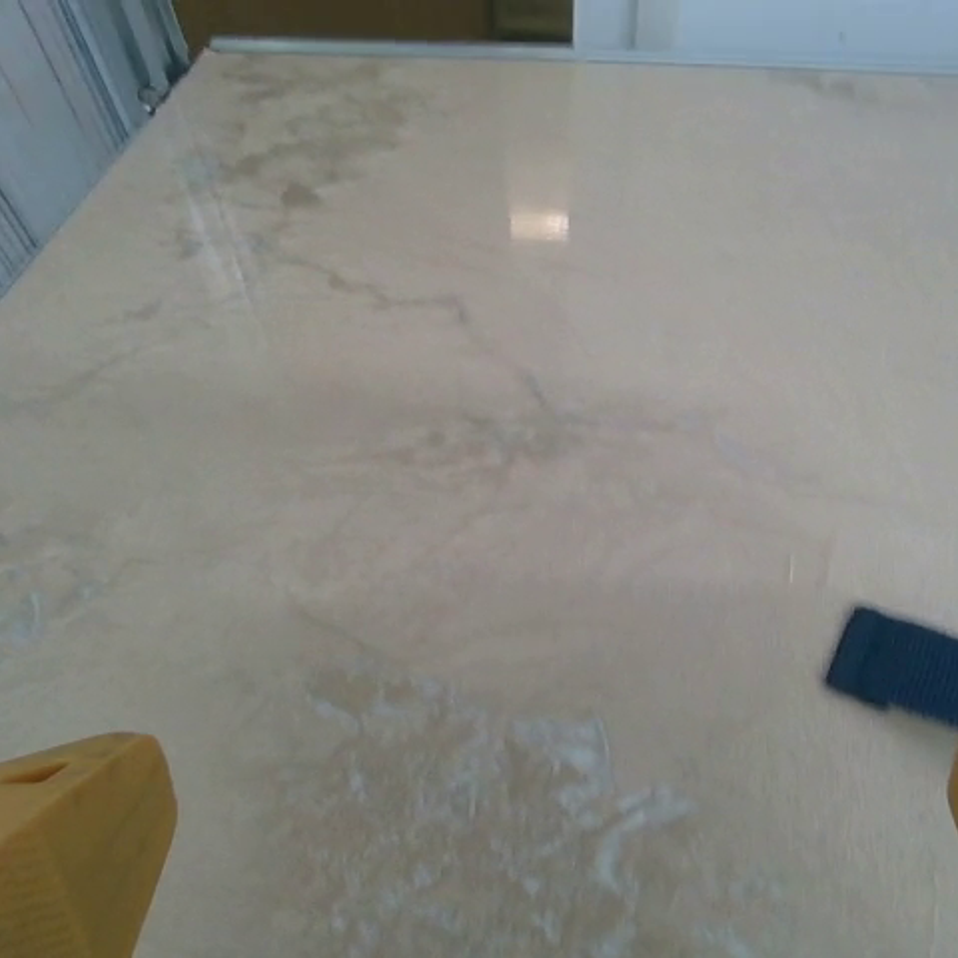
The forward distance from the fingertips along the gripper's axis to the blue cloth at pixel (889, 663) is 7.9 cm.
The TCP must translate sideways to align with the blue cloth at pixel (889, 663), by 8.1 cm right.
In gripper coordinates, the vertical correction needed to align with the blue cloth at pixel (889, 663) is 5.1 cm down.
